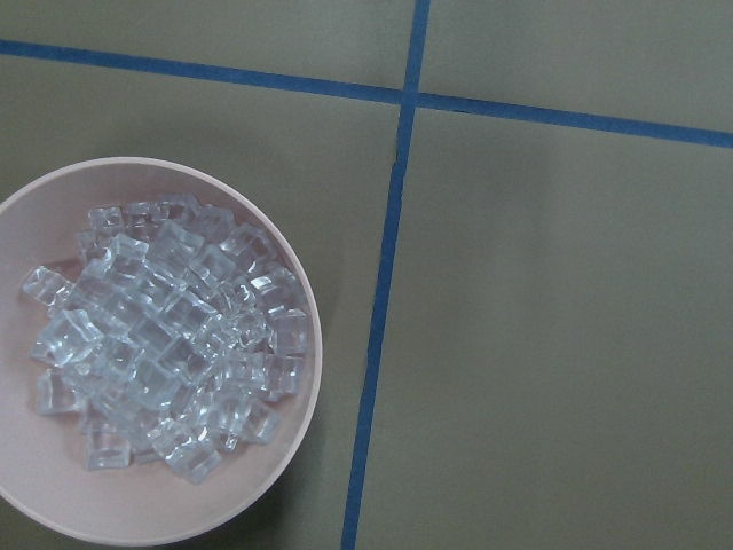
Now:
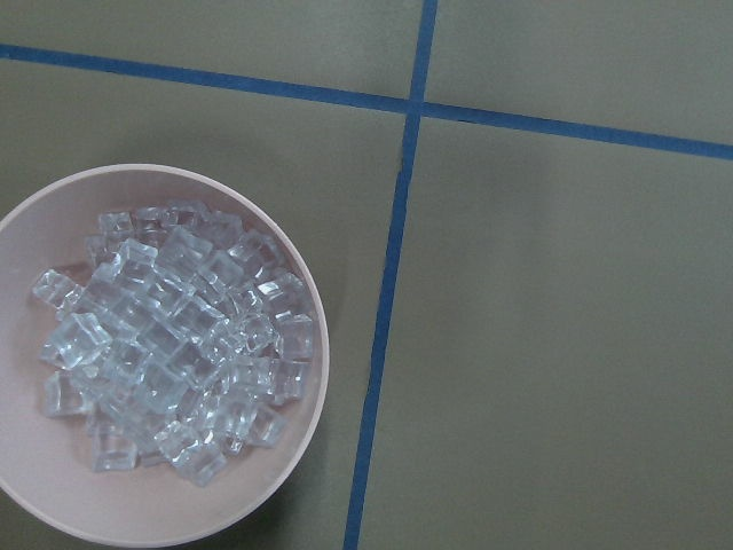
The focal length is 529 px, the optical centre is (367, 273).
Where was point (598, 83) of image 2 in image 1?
[596, 71]
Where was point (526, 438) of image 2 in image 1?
[525, 432]
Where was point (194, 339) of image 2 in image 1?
[186, 335]
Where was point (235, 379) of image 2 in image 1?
[228, 376]
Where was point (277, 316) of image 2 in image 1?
[270, 311]
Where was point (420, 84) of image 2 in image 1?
[415, 74]
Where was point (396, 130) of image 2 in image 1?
[391, 121]
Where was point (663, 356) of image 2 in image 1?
[664, 349]
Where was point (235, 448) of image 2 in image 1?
[229, 445]
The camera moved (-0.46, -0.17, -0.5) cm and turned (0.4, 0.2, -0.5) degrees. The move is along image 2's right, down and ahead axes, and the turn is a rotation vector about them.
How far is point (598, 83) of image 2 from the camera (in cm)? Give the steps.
Match in image 1: (596, 71)
Lens distortion: small
With the camera's turn undone = (596, 71) rotated by (-0.4, -0.2, 0.5) degrees = (595, 78)
Disparity in y = 78 - 83 = -5 px, too small to triangulate
Depth ≈ 37.0 cm
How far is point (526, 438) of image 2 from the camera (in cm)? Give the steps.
Match in image 1: (525, 432)
Lens distortion: small
With the camera's turn undone = (525, 432) rotated by (-0.4, -0.2, 0.5) degrees = (522, 437)
Disparity in x = 522 - 526 = -4 px, too small to triangulate
Depth ≈ 37.2 cm
